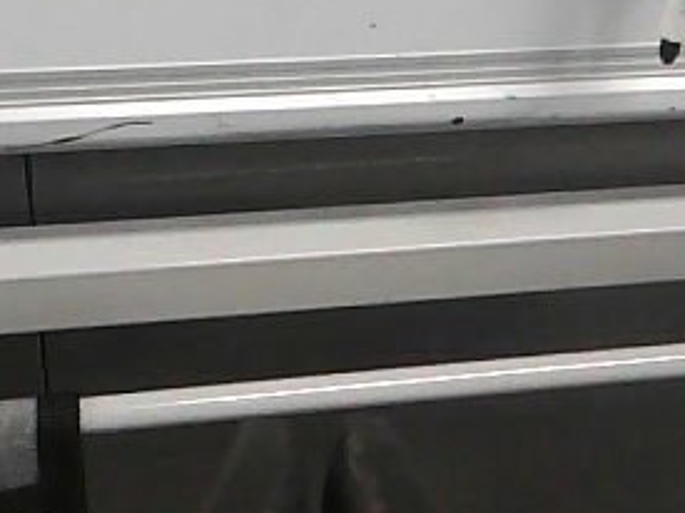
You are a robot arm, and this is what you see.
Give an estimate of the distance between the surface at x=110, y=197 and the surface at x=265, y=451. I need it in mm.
Around 210mm.

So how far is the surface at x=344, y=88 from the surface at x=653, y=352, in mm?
Looks like 141mm.

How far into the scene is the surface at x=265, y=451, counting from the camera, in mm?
Approximately 104mm.

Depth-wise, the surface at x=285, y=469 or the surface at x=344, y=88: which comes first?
The surface at x=285, y=469.

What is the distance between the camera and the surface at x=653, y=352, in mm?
Estimated at 372mm.

